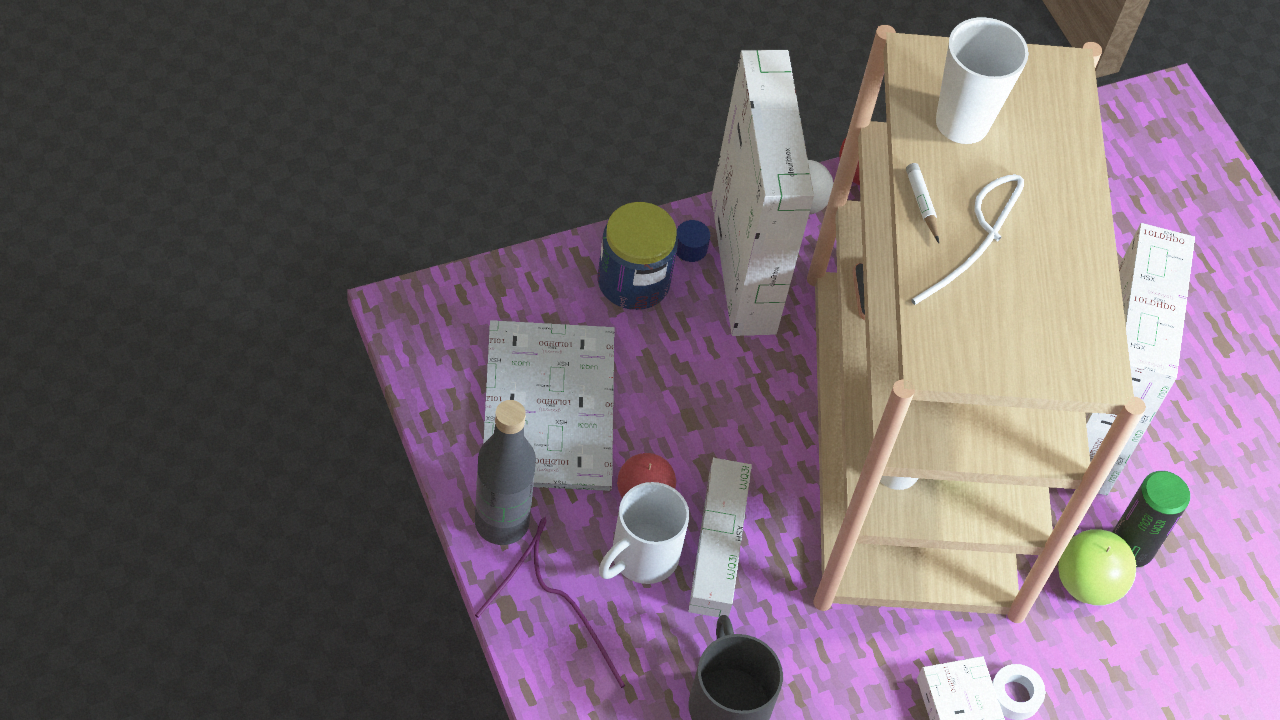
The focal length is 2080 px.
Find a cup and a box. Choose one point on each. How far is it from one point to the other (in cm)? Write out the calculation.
Cup: pixel (978, 77), depth ≈ 195.1 cm
Box: pixel (720, 538), depth ≈ 225.0 cm
Offset across the image ≈ 51.2 cm
Depth offset = 225.0 − 195.1 = 29.9 cm
Distance = √(offset across the image² + depth offset²) = √(51.2² + 29.9²) = 59.3 cm
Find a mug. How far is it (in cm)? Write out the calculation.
Pixel: (735, 678)
Edge pixels: (698, 664), (780, 687)
Apparent size = √((780 − 698)² + (687 − 664)²) = 85 px
Actual size ≈ 8.8 cm
Distance from the camera = focal length × actual size / apparent size = 2080 × 8.8 / 85 = 215.3 cm
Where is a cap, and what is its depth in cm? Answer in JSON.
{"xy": [692, 240], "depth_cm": 247.0}
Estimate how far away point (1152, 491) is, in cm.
222.0
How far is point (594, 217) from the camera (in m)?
3.308
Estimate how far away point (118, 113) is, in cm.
333.1
